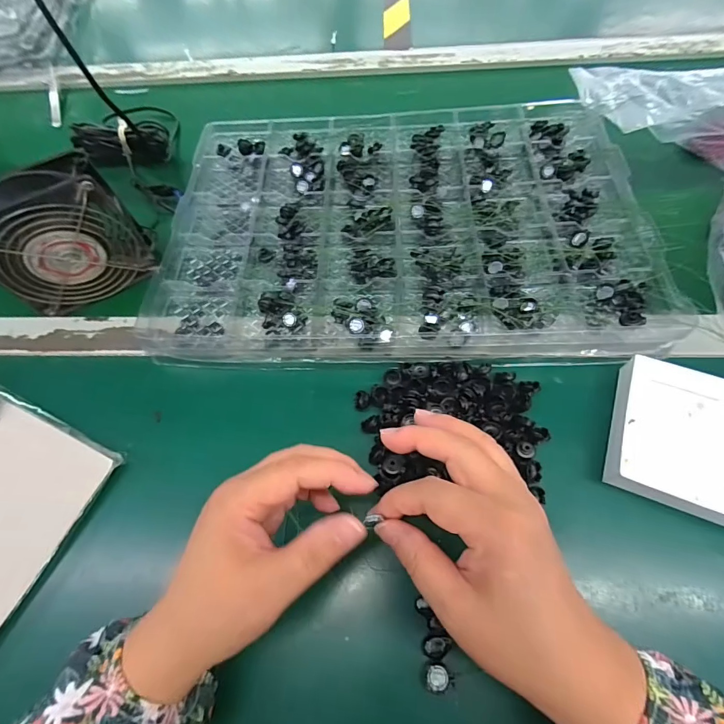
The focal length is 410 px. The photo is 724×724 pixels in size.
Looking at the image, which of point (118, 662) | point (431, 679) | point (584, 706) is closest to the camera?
point (584, 706)

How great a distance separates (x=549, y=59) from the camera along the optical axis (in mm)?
548

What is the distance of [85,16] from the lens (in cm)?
72.8

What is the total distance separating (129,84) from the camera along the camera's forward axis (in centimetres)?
58.6

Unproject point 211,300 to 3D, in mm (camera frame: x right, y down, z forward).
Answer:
(-138, -56, 370)

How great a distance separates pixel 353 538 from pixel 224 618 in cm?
7.2

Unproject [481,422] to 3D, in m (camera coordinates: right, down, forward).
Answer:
(0.091, 0.046, 0.311)

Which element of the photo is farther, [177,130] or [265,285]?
[177,130]

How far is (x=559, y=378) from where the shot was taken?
33.5 cm

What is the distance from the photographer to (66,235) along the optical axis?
34.6 centimetres

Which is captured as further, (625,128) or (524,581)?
(625,128)

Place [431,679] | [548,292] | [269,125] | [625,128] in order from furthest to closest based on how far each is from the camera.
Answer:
[269,125] → [625,128] → [548,292] → [431,679]

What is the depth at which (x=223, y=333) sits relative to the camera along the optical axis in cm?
35.5

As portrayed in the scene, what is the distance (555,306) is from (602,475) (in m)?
0.14

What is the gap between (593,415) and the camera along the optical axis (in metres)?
0.32

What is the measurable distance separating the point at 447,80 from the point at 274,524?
609mm

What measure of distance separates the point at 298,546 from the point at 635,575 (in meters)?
0.23

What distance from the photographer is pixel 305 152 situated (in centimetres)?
45.8

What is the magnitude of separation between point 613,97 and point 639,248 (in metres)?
0.20

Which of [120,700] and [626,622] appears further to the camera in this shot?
[626,622]

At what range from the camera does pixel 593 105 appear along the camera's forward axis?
1.461ft

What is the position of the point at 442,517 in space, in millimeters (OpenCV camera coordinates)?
(38, 74, 194)

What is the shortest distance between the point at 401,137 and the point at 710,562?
46.7cm
